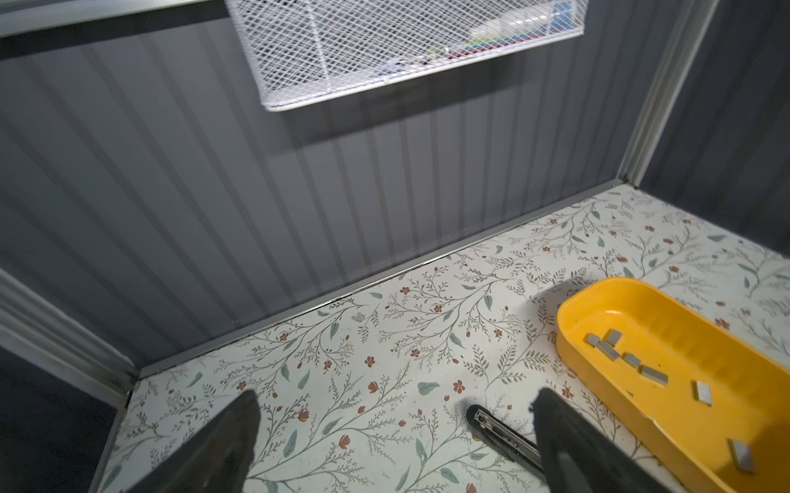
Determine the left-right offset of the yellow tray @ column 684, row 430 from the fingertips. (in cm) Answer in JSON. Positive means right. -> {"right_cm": 34.2}
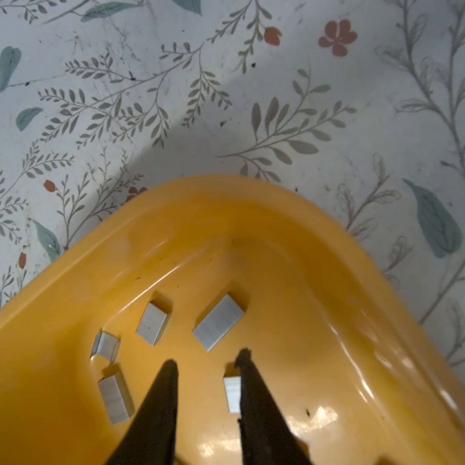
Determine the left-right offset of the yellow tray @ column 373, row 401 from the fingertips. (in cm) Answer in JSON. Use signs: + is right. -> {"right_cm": 7.4}
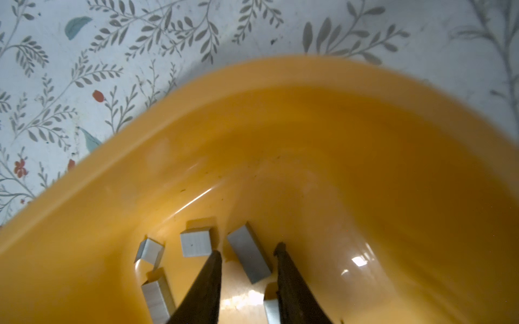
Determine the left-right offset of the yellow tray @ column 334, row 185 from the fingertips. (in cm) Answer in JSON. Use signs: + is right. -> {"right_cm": 4.2}
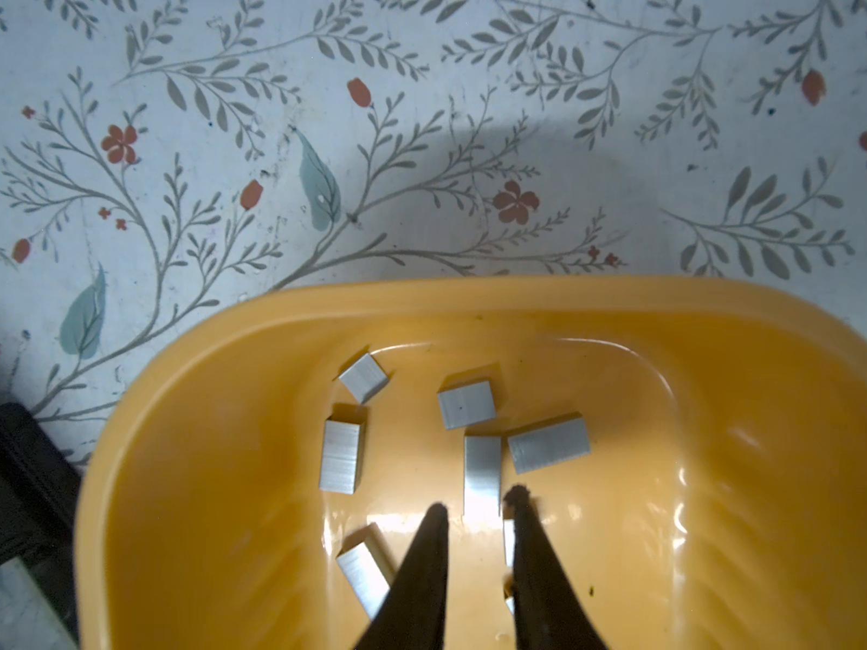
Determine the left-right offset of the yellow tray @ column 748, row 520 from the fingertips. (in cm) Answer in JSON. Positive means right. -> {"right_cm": 8.2}
